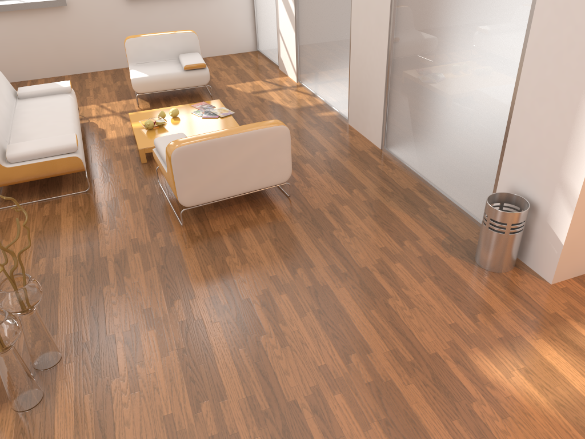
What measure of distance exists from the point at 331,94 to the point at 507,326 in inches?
140

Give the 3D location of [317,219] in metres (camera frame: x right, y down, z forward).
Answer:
(0.19, 0.00, 3.82)

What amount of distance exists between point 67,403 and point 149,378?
0.40 m

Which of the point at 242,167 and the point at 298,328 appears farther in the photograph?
the point at 242,167

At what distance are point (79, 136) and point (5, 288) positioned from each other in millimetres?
2352

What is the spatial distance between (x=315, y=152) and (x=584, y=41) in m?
2.60

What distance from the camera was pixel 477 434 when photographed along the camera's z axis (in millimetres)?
2278

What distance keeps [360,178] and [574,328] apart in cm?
207

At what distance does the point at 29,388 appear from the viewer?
2431 mm

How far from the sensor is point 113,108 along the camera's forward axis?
6017 millimetres

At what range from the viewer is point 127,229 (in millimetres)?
3798

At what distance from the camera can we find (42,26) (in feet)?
22.5

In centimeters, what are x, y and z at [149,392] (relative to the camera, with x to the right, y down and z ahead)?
(-72, 87, 253)

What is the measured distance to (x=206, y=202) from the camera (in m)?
3.76

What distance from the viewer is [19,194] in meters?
4.31

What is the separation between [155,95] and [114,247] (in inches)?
130

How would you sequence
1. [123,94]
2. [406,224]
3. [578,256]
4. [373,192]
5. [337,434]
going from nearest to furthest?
[337,434] → [578,256] → [406,224] → [373,192] → [123,94]

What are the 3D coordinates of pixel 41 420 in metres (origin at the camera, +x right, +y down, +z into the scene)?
(-1.20, 0.96, 2.42)

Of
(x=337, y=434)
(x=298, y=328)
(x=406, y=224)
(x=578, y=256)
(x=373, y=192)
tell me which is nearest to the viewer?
(x=337, y=434)

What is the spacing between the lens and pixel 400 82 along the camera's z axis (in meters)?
4.27

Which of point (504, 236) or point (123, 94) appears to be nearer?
point (504, 236)

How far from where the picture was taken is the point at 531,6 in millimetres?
2828

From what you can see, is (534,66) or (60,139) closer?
(534,66)
